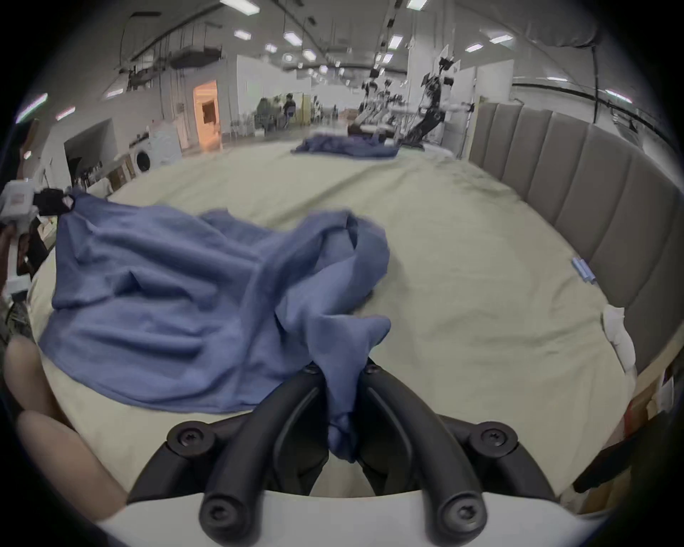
Operator: How far does the camera sit from the spot at (x=509, y=200), in cm? Leave out the unit.
Robot: 43.2
Operator: How far is the spot at (x=478, y=125) from where the picture was taken, in cm? Leave out the unit.
Robot: 64.5
Operator: Where along the depth axis is the spot at (x=496, y=378), counting from the camera, in cm? Leave out the unit.
Robot: 12.0
Operator: From the camera, how far is the spot at (x=440, y=346), in cm? Leave out the unit.
Robot: 14.5
